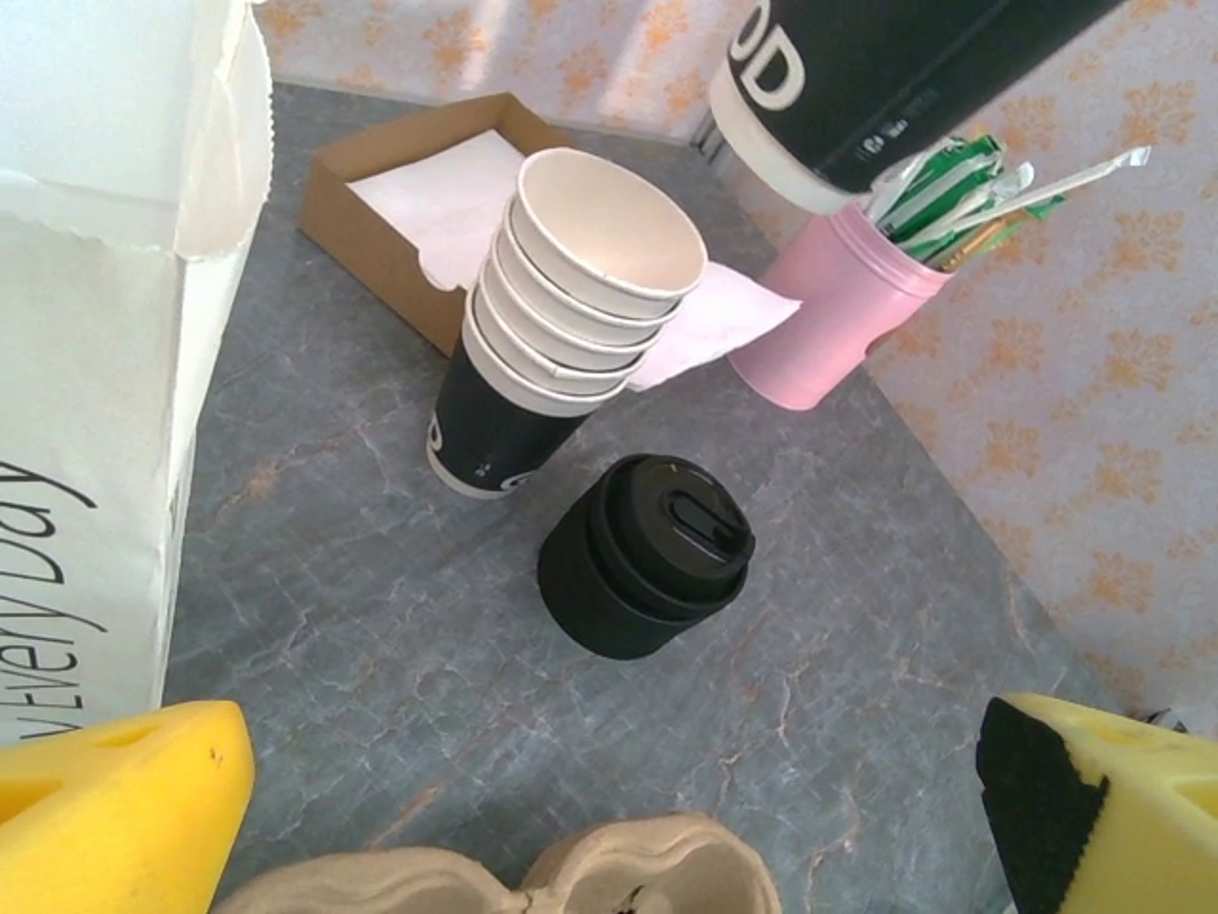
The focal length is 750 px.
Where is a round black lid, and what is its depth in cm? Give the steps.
Location: (678, 524)
Opposite edges: (618, 466), (735, 583)
Span in the image = sqrt((735 - 618)^2 + (583 - 466)^2) = 165 px
Physical span ≈ 8.0 cm
Depth = focal length * physical span / span in the image = 750 * 8.0 / 165 = 36.4 cm
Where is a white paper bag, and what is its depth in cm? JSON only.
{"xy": [99, 328], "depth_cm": 8.7}
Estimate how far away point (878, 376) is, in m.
0.78
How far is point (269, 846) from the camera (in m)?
0.28
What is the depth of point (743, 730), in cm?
41.1
